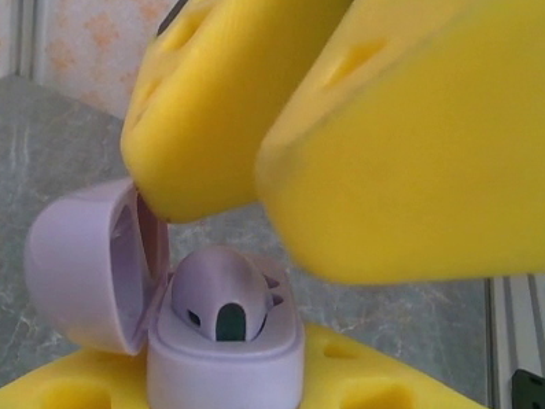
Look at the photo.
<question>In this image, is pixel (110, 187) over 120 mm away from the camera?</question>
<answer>no</answer>
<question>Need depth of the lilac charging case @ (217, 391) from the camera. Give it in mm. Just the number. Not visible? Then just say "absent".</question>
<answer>62</answer>
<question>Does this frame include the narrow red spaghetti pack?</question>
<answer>no</answer>
